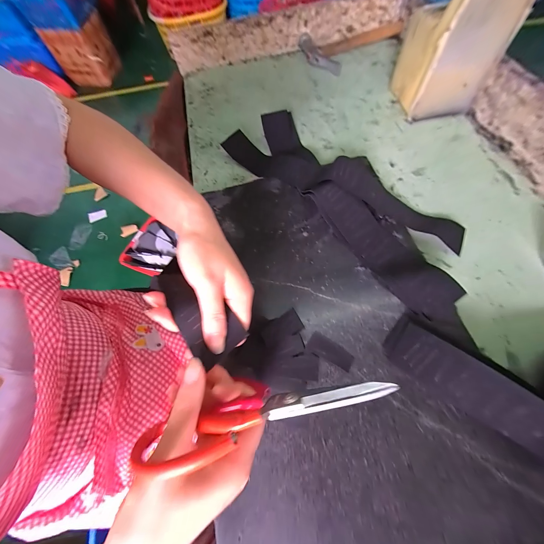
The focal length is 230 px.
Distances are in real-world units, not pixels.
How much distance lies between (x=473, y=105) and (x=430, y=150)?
0.140 metres

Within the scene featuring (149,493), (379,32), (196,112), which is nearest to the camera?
(149,493)

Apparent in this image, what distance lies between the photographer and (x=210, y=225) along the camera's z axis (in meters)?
0.207

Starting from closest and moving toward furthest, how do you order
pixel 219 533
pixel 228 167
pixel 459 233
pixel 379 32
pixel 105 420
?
pixel 219 533, pixel 105 420, pixel 459 233, pixel 228 167, pixel 379 32

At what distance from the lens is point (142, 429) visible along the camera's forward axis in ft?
0.966

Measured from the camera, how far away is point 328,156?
0.426 m

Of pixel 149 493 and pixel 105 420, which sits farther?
pixel 105 420

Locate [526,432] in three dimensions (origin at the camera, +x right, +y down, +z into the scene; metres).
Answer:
(0.222, 0.140, 0.200)

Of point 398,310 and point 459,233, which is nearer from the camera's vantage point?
point 398,310

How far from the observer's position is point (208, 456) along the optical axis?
13.3cm

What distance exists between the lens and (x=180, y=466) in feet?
0.430

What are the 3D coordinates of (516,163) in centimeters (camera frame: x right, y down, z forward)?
(40.6, -18.1, 38.3)

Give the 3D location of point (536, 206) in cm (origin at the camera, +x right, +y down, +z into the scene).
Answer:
(39.9, -9.9, 34.7)

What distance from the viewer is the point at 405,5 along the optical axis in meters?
0.539

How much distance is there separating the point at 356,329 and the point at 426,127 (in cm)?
42.5

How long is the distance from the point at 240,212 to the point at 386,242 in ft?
0.689

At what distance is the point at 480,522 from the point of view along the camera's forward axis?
0.629 feet

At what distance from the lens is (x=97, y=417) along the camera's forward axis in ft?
0.913

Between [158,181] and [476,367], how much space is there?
1.151ft

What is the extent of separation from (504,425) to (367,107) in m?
0.529

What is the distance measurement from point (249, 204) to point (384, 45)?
608 millimetres

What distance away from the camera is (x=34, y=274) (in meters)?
0.211

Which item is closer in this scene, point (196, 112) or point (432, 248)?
point (432, 248)
